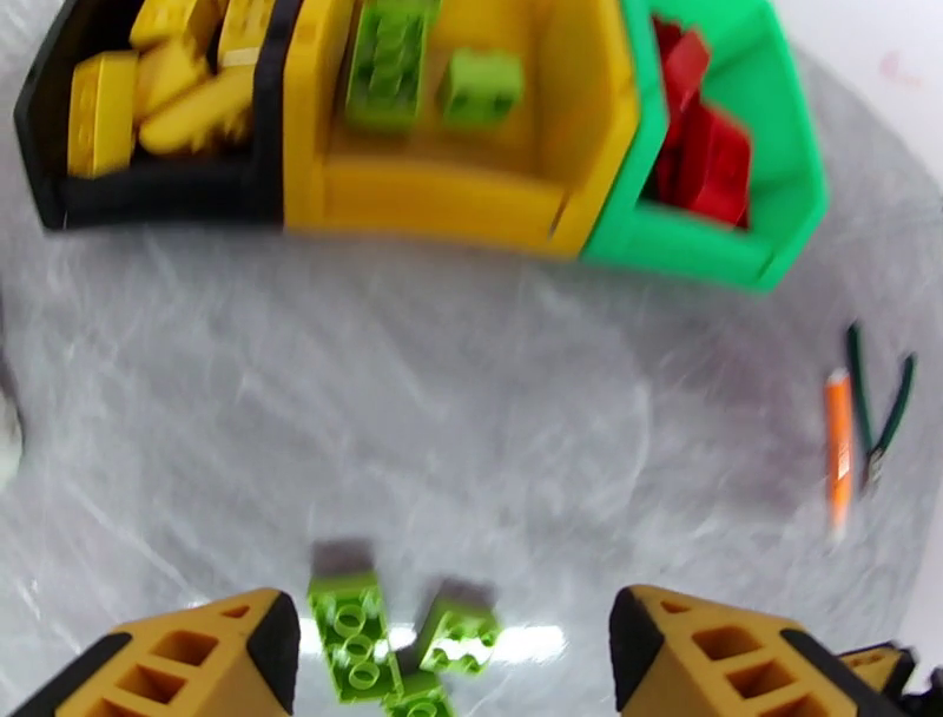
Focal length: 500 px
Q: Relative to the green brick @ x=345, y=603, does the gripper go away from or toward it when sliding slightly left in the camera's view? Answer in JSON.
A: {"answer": "toward"}
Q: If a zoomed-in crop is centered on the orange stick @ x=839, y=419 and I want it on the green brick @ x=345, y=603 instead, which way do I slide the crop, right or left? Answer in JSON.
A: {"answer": "left"}
